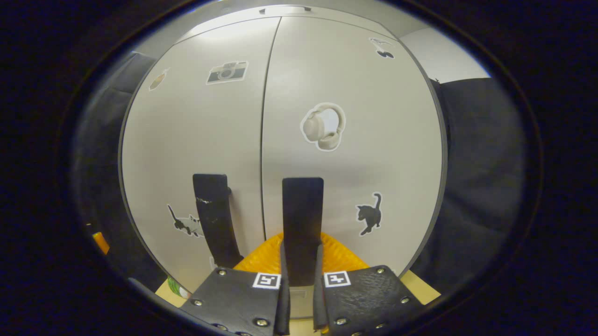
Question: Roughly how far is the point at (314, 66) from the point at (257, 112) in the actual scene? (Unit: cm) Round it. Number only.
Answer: 9

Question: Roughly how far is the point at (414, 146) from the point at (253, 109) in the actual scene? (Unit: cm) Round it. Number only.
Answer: 20

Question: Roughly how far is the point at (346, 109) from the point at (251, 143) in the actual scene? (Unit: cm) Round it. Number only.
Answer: 11

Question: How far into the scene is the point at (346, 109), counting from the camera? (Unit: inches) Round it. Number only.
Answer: 6

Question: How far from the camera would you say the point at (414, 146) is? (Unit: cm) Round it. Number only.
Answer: 15

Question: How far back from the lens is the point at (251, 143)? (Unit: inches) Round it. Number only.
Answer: 6

